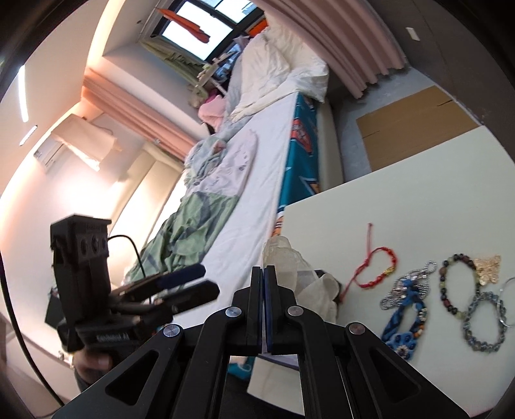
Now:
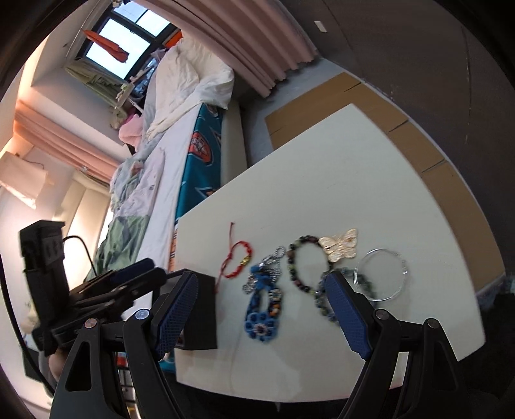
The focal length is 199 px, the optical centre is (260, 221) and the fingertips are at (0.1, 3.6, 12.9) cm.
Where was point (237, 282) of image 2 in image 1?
[372, 294]
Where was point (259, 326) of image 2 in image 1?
[402, 349]
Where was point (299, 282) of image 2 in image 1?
[448, 302]
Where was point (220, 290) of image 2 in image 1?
[346, 301]
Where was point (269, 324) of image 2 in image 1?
[410, 347]
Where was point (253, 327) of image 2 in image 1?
[395, 349]
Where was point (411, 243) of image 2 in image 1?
out of view
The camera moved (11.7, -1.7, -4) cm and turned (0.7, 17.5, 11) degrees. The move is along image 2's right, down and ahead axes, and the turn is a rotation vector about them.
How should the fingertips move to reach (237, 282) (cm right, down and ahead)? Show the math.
Match in image 1: (372, 294)
Lens distortion: too large to triangulate
Estimated depth: about 27.0 cm
Right of the camera: about -3.3 cm
Down from the camera: about 8.5 cm
Offset = (right, down, depth) - fingertips = (-3.3, 8.5, 27.0) - (0.1, 3.6, 12.9) = (-3.4, 4.9, 14.1) cm
Would closing now pinch that exact spot? no
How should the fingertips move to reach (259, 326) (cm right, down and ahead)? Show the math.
Match in image 1: (402, 349)
Lens distortion: too large to triangulate
Estimated depth: about 20.6 cm
Right of the camera: about -0.1 cm
Down from the camera: about 12.0 cm
Offset = (right, down, depth) - fingertips = (-0.1, 12.0, 20.6) - (0.1, 3.6, 12.9) = (-0.2, 8.4, 7.7) cm
Would closing now pinch that exact spot? no
